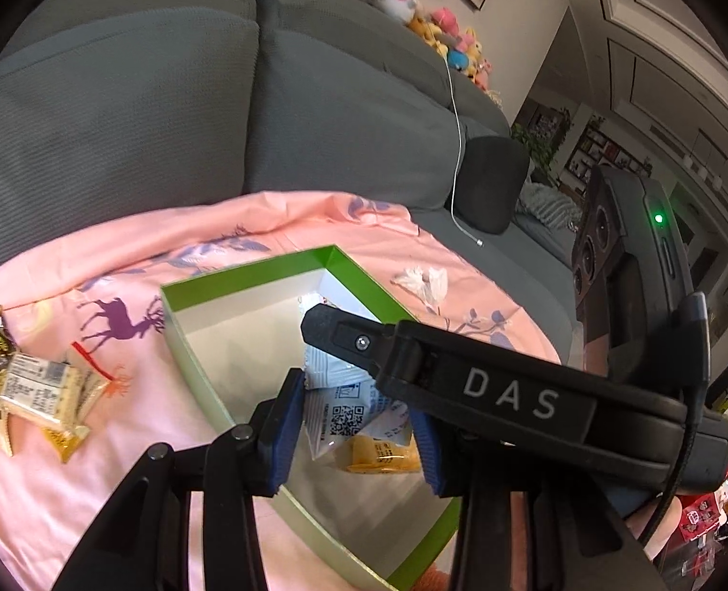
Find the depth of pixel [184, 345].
Depth: 164 mm.
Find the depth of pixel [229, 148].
Depth: 383 mm.
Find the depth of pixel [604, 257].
Depth: 81 mm.
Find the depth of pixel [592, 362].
Depth: 86 mm.
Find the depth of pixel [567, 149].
Depth: 3222 mm.
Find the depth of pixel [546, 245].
Depth: 1117 mm.
